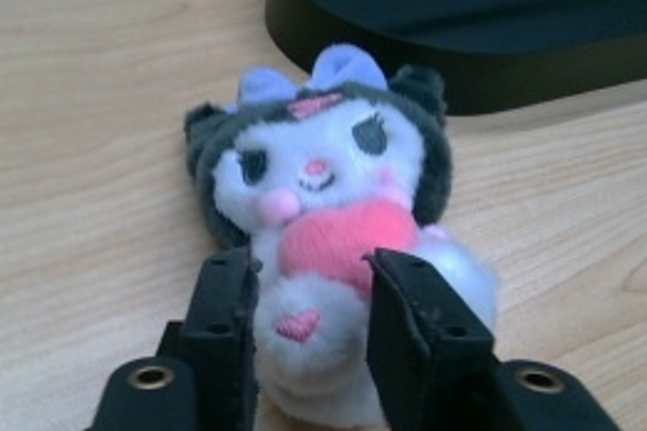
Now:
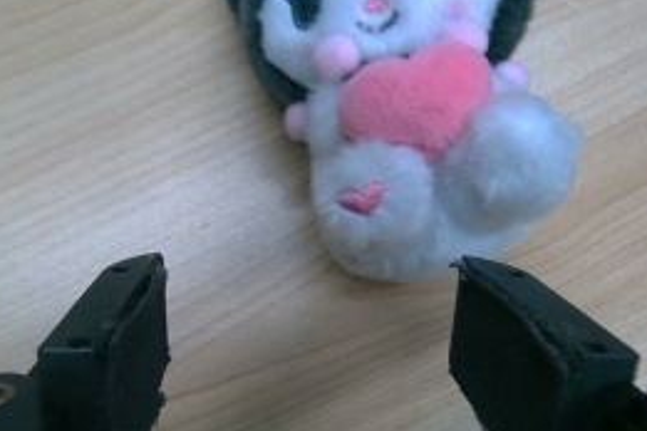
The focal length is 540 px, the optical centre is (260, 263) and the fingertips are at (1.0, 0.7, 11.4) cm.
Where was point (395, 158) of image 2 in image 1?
[329, 289]
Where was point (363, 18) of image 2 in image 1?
[304, 178]
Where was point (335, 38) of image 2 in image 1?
[279, 191]
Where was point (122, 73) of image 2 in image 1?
[82, 219]
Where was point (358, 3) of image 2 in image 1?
[300, 166]
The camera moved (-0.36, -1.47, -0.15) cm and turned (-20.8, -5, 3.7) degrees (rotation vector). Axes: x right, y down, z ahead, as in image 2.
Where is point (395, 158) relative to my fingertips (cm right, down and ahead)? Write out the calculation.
Same point in image 1: (329, 289)
Lens distortion: small
Without the rotation = (329, 289) rotated by (20.8, 5, -3.7) degrees = (378, 79)
Disparity in y = 79 − 158 = -79 px
Pixels from centre = 79 − 263 = -184 px
Depth = (focal length × move down − pixels from centre × move ahead) ÷ disparity = (540 × (-1.47) − (-184) × (-0.15)) ÷ (-79) = (-793.8 − 27.6) ÷ (-79) = -821.4 ÷ (-79) = 10.4 cm
Right of the camera = (x − centre x) × depth ÷ focal length = (395 − 260) × 10.4 ÷ 540 = 2.6 cm
Down from the camera = (y − centre y) × depth ÷ focal length = (158 − 263) × 10.4 ÷ 540 = -2.0 cm
Offset = (right, down, depth) − fingertips = (2.6, -2.0, 10.4) − (1.0, 0.7, 11.4) = (1.6, -2.7, -1.0) cm
Between the fingers? no
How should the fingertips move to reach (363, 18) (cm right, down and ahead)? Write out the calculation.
Same point in image 1: (304, 178)
Lens distortion: small
Without the rotation = (304, 178) rotated by (20.8, 5, -3.7) degrees = (348, -53)
Disparity in y = -53 − 18 = -71 px
Pixels from centre = -53 − 263 = -316 px
Depth = (focal length × move down − pixels from centre × move ahead) ÷ disparity = (540 × (-1.47) − (-316) × (-0.15)) ÷ (-71) = (-793.8 − 47.4) ÷ (-71) = -841.2 ÷ (-71) = 11.8 cm
Right of the camera = (x − centre x) × depth ÷ focal length = (363 − 260) × 11.8 ÷ 540 = 2.3 cm
Down from the camera = (y − centre y) × depth ÷ focal length = (18 − 263) × 11.8 ÷ 540 = -5.4 cm
Offset = (right, down, depth) − fingertips = (2.3, -5.4, 11.8) − (1.0, 0.7, 11.4) = (1.3, -6.1, 0.4) cm
Between the fingers? no
